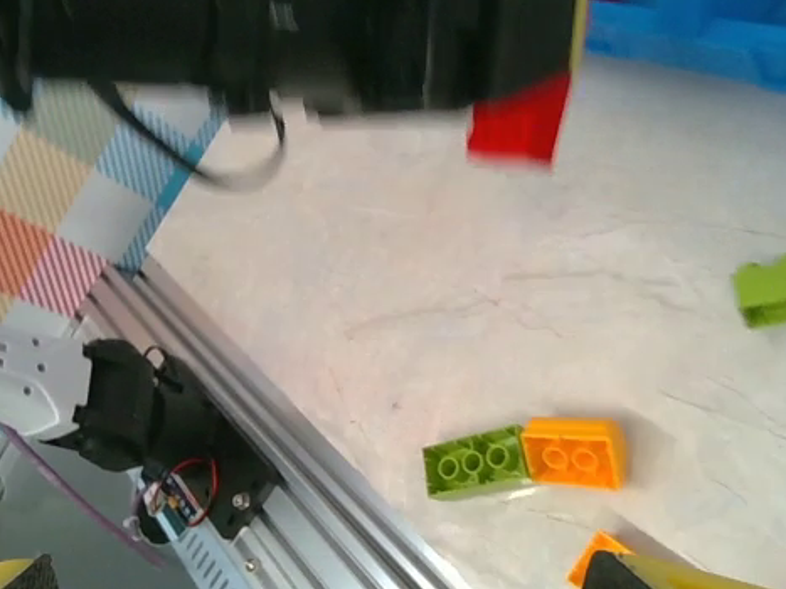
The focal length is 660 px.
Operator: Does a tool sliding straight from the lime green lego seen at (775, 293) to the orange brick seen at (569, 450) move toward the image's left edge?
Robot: Yes
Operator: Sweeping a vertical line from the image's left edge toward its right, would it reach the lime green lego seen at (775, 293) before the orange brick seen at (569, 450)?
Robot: No
